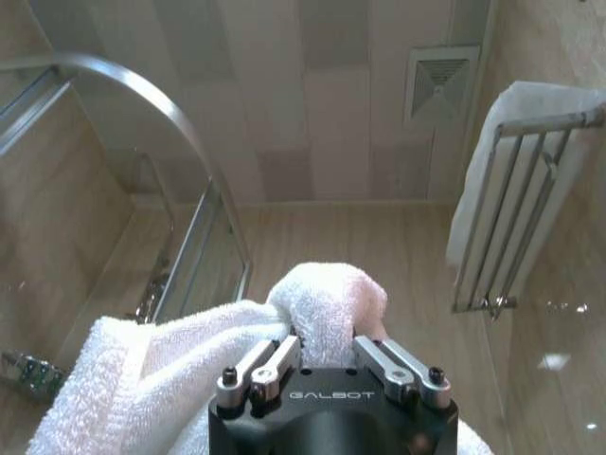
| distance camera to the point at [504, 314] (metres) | 1.1 |
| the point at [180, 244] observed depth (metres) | 1.8 |
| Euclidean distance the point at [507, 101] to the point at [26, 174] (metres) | 1.8 |
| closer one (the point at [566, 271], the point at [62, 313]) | point at [566, 271] |
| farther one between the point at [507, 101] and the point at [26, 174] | point at [26, 174] |
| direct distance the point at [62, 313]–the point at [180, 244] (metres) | 0.6 |
